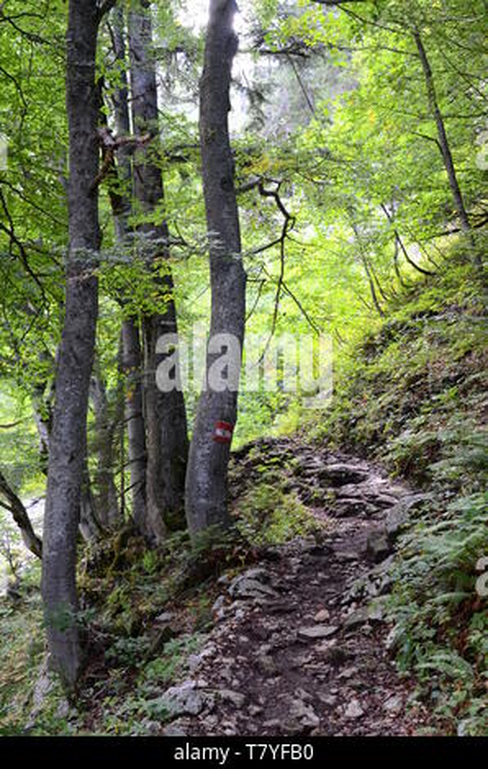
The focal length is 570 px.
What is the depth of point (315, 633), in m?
4.934
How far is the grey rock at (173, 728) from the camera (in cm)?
372.2
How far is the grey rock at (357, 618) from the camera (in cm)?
478.5
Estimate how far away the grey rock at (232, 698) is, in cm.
409.4
